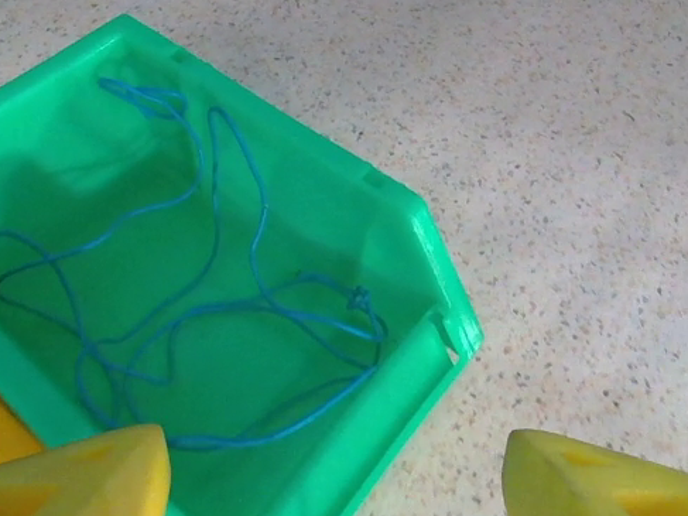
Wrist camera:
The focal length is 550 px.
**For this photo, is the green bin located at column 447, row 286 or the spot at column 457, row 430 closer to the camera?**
The green bin located at column 447, row 286

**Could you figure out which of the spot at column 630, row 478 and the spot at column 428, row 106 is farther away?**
The spot at column 428, row 106

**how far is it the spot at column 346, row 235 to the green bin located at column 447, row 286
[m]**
Approximately 0.040m

